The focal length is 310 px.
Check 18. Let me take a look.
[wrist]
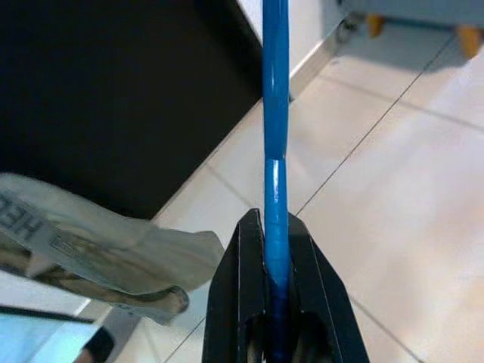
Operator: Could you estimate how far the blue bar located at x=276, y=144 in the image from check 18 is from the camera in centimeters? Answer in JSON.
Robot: {"answer_cm": 8.9}
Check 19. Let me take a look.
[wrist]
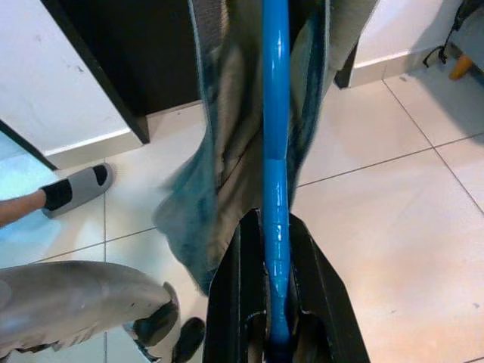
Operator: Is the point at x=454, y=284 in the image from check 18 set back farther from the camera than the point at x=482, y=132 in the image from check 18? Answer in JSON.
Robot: {"answer": false}
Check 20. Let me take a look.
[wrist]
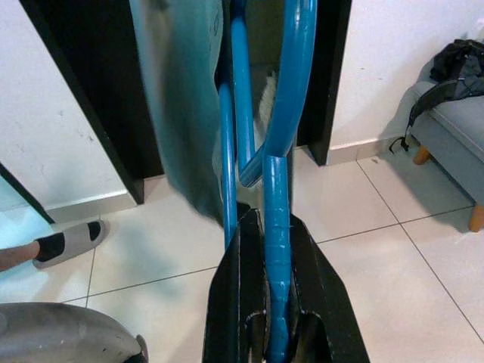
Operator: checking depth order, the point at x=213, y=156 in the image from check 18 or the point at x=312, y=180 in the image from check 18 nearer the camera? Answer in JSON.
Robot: {"answer": "point at x=312, y=180 in the image from check 18"}
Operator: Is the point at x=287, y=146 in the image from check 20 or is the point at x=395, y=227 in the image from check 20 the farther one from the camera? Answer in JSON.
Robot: {"answer": "point at x=395, y=227 in the image from check 20"}
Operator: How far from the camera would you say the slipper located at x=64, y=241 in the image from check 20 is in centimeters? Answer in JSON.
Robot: {"answer_cm": 107.3}
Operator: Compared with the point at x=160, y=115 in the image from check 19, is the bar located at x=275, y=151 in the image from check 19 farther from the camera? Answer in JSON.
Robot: {"answer": false}
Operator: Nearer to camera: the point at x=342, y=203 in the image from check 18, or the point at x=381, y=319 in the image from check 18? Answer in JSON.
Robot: {"answer": "point at x=381, y=319 in the image from check 18"}
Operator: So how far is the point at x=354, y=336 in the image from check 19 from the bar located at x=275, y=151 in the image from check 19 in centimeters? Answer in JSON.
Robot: {"answer_cm": 4.7}
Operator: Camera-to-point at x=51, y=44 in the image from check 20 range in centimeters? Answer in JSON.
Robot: {"answer_cm": 78.3}
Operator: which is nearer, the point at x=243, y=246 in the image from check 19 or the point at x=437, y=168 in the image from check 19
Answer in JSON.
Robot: {"answer": "point at x=243, y=246 in the image from check 19"}
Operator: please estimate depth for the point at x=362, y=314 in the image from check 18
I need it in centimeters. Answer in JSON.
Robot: {"answer_cm": 70.8}
